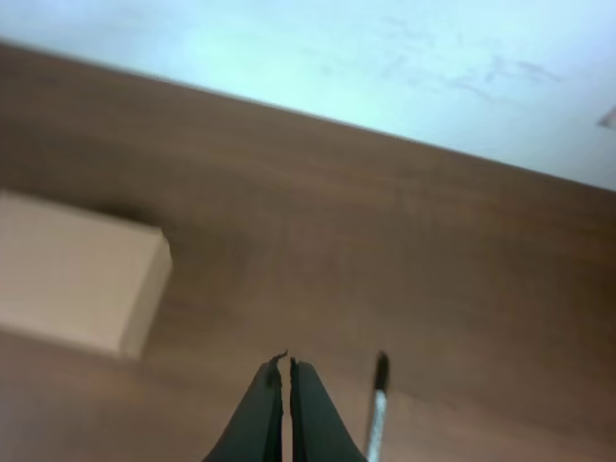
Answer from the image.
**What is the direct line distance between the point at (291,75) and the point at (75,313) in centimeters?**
46.3

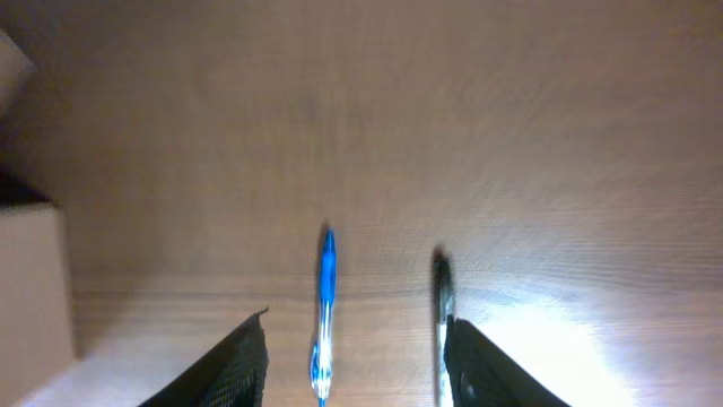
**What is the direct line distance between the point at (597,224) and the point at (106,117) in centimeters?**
37.1

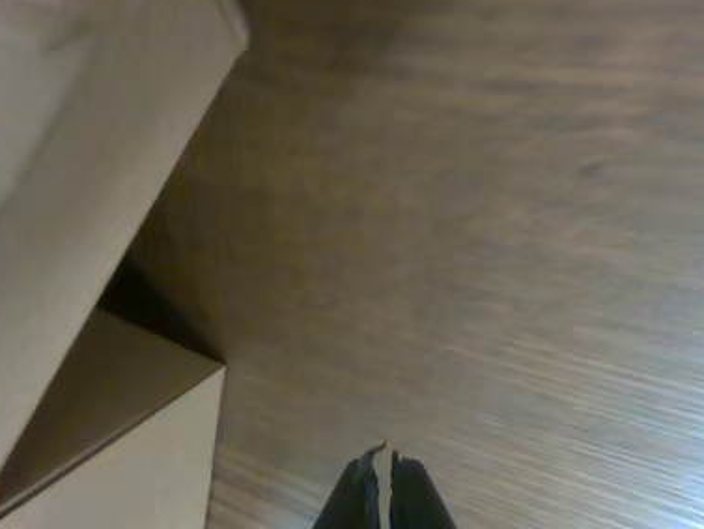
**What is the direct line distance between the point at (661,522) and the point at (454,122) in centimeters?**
12.5

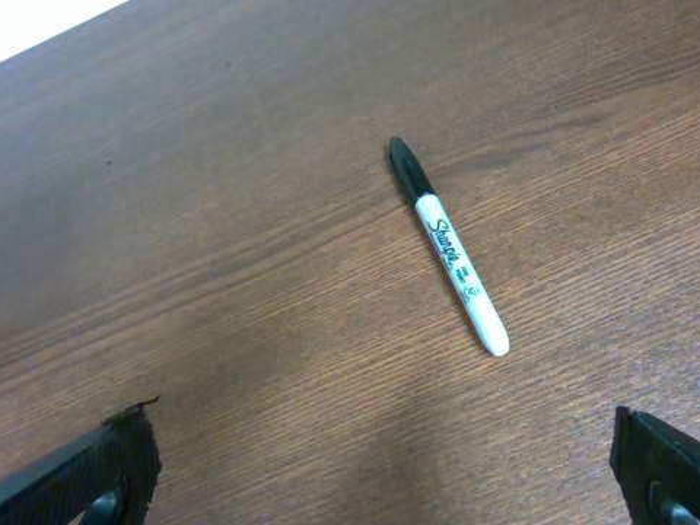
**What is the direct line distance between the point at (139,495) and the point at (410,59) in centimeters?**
29.4

